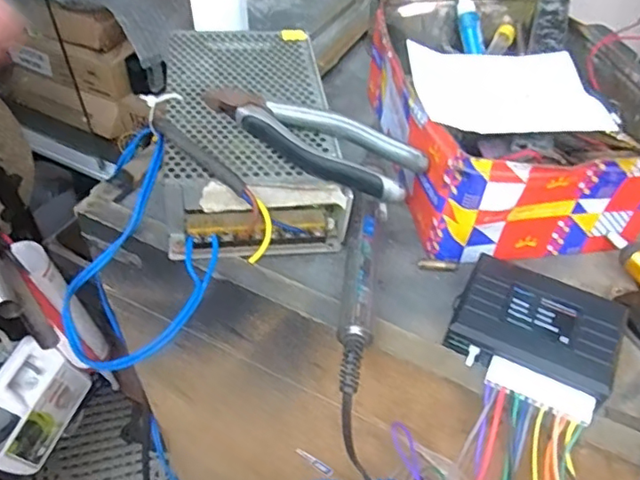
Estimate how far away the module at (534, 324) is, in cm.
31.2
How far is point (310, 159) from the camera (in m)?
0.348
